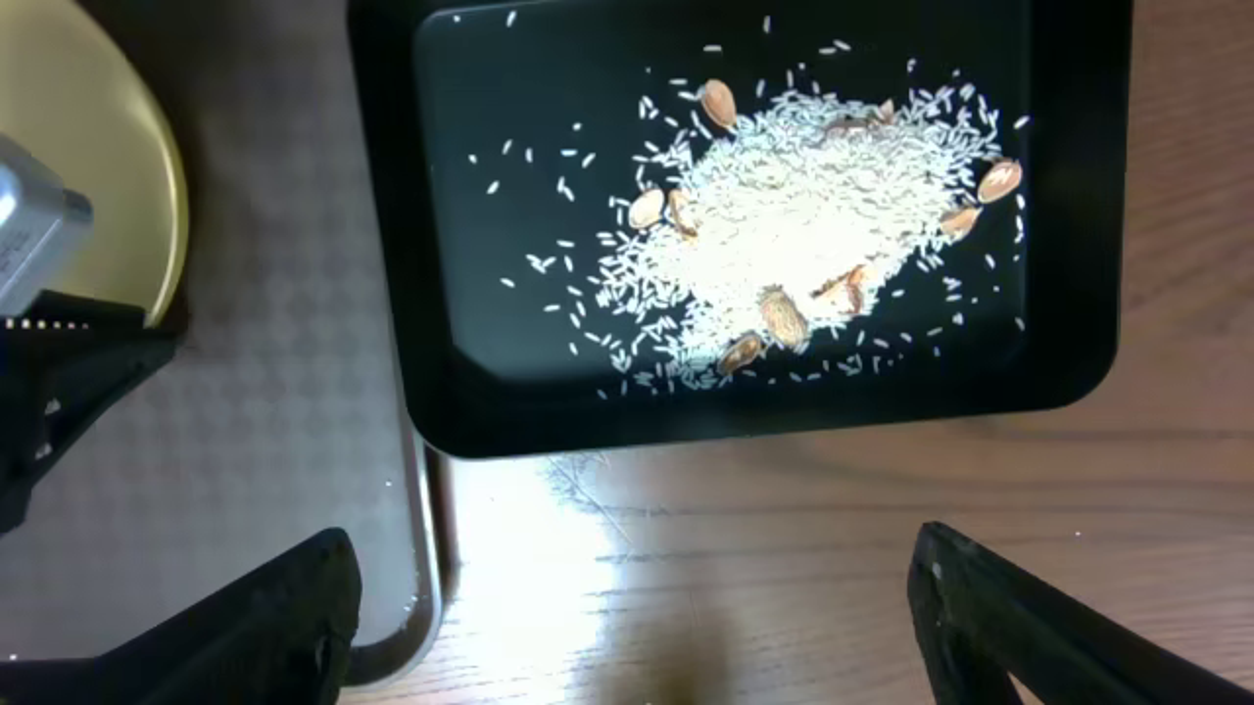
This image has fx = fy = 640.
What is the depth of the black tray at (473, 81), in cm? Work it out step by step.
Real span ≈ 27.7 cm
Opposite edges: (383, 228), (1121, 228)
Apparent span = 1121 − 383 = 738 px
Distance = focal length × real span / apparent span = 640 × 27.7 / 738 = 24.0 cm
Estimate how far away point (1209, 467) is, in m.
0.290
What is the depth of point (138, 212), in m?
0.269
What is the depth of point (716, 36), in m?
0.255
